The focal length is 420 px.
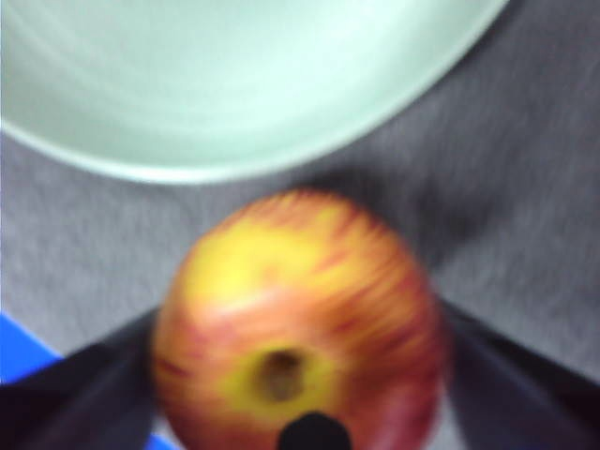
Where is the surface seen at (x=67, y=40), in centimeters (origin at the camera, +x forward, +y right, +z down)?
(13.9, -7.9, -6.0)

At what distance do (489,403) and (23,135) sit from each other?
14.2cm

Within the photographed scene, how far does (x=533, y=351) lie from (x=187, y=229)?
0.362 feet

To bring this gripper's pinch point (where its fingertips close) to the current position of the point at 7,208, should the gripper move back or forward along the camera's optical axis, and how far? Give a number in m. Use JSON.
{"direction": "forward", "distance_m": 0.021}

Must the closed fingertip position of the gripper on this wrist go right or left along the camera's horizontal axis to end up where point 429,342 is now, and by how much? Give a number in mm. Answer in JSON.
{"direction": "right", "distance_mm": 25}

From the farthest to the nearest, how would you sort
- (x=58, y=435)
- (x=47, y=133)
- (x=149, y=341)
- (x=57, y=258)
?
(x=57, y=258)
(x=47, y=133)
(x=149, y=341)
(x=58, y=435)

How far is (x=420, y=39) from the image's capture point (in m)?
0.113

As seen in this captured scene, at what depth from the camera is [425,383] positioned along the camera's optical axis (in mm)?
86

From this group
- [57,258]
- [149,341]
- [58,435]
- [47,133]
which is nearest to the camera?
[58,435]

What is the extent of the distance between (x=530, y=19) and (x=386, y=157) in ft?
0.185

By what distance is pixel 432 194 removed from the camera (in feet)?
0.445

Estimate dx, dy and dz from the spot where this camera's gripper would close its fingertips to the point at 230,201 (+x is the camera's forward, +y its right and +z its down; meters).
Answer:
(0.010, -0.026, -0.034)

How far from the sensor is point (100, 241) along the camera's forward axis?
0.501 ft

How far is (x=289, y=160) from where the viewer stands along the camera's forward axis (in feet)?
0.364

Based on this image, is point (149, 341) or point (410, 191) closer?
point (149, 341)

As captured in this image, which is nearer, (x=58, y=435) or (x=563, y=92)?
(x=58, y=435)

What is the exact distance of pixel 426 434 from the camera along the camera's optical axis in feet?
0.298

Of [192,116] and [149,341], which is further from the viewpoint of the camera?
[192,116]

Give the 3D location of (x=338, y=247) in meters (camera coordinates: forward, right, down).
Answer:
(0.084, 0.006, 0.005)

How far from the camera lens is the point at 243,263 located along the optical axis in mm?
82

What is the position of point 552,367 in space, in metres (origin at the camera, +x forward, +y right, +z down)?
(0.090, 0.052, 0.030)

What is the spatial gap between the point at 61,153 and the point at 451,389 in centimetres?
12.7

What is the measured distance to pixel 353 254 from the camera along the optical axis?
8.5 cm

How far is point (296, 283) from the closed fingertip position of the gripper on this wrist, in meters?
0.056

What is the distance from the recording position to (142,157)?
0.400 ft

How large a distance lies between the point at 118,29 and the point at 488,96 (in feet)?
0.387

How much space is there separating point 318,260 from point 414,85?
2.11 inches
